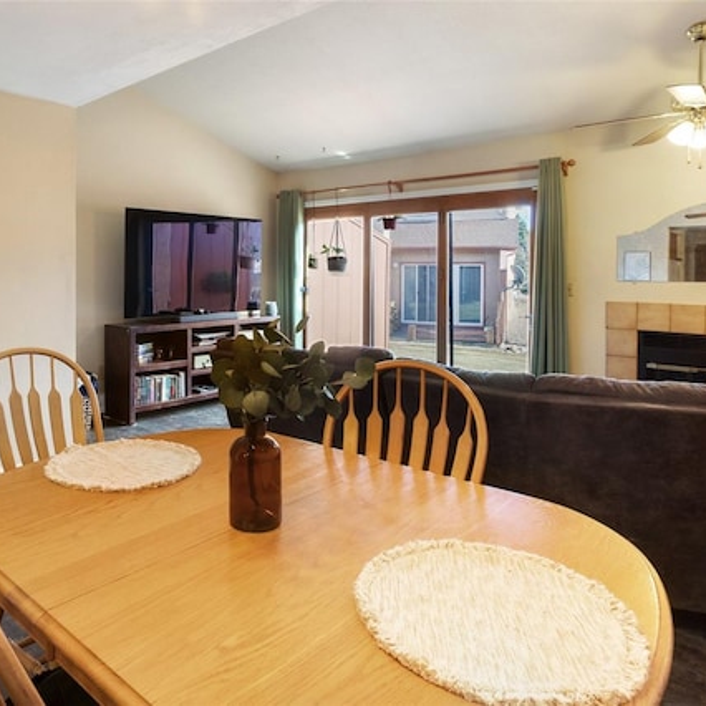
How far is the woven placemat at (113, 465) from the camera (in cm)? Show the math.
Opposite edges: (43, 470), (202, 460)
True size ≈ 38.7 cm
Size in pixels = √((202 - 43)² + (470 - 460)²) = 159 px
Focal length ≈ 590 px
Depth = focal length · true size / size in pixels = 590 · 38.7 / 159 = 143.6 cm
